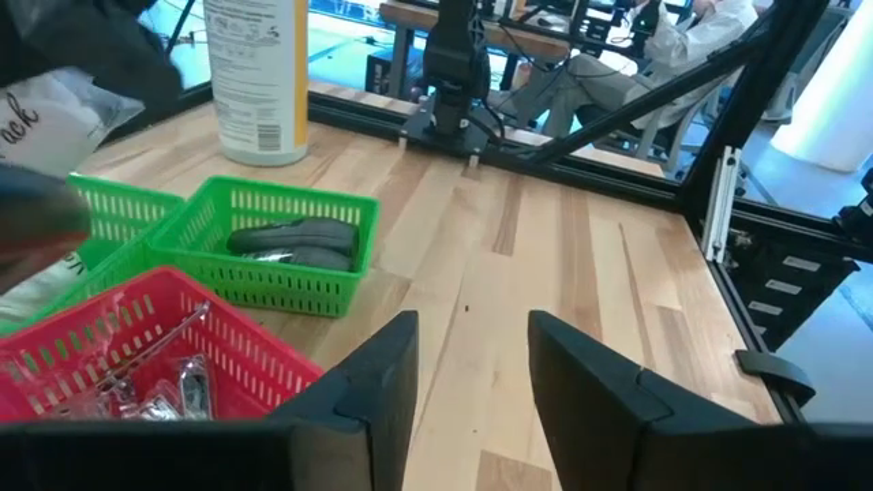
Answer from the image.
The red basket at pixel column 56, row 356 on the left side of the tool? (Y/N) Y
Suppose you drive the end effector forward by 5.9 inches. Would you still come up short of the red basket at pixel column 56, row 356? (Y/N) N
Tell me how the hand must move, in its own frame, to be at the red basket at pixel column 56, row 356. 8.9 inches left, 3.3 inches down, 4.4 inches forward
